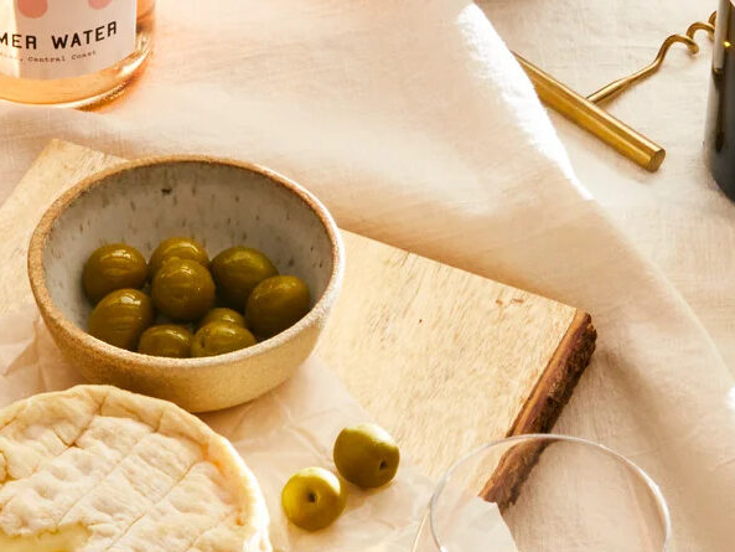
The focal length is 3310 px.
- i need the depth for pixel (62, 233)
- Around 113.8 cm.
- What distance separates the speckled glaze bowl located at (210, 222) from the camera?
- Around 115.9 cm.
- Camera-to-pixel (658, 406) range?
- Around 113.7 cm.
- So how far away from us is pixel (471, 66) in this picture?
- Around 124.2 cm.
